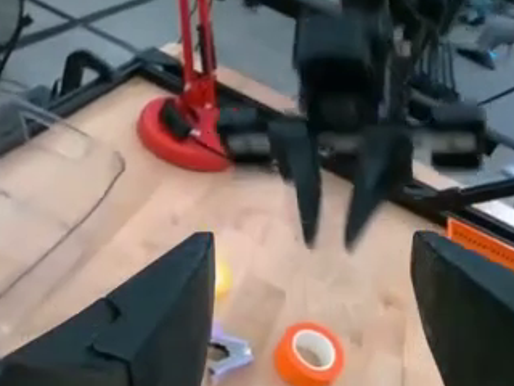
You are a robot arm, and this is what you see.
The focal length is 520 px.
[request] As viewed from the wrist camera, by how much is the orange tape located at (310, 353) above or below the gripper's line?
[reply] Down: 291 mm.
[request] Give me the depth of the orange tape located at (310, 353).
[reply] 498 mm.
